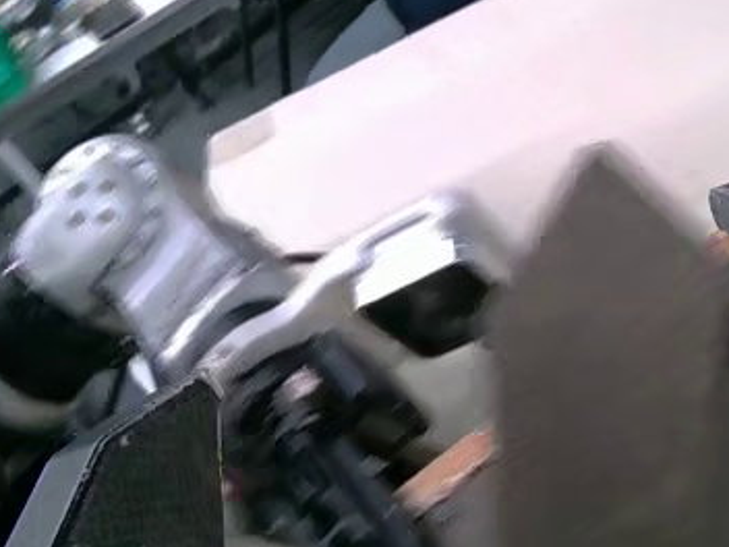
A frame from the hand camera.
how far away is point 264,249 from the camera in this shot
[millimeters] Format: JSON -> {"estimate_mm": 277}
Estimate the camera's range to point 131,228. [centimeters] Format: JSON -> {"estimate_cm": 28.7}
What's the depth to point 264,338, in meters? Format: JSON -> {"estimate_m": 0.236}
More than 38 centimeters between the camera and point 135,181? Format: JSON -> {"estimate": false}
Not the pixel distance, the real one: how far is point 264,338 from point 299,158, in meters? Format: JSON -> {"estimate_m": 0.314}
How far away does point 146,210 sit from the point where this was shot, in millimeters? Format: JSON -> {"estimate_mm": 287}
